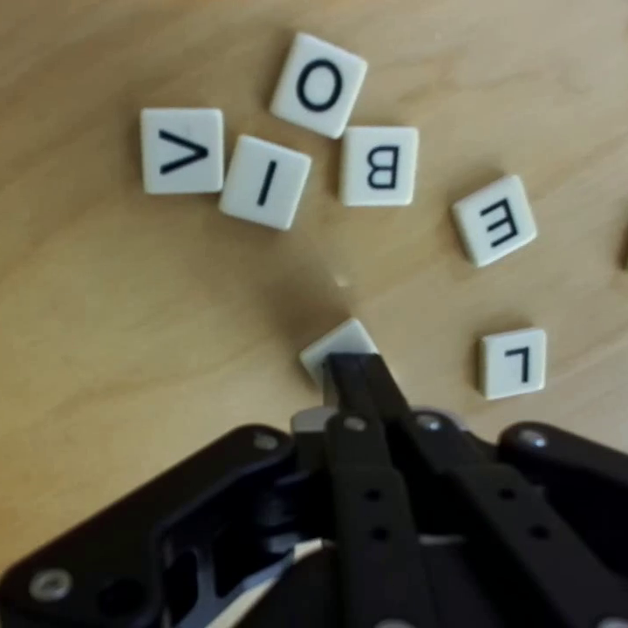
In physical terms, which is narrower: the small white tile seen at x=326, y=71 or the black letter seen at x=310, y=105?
The black letter.
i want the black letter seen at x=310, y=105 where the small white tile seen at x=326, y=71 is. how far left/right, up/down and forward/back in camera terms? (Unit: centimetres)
0.3 cm right; 0.7 cm up; 0.2 cm back.
